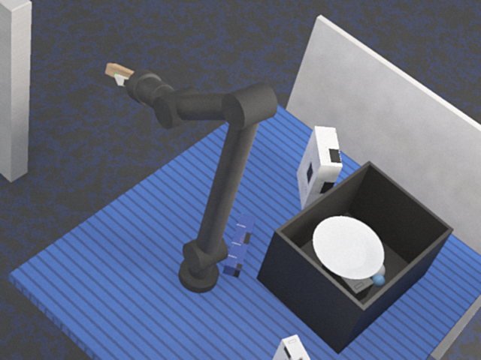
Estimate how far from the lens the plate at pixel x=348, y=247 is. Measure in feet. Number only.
8

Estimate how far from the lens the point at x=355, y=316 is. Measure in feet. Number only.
7

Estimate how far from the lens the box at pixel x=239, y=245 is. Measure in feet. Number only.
8

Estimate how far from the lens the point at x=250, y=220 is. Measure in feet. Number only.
8

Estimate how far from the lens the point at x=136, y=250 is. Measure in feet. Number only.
8

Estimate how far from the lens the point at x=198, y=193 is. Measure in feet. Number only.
8

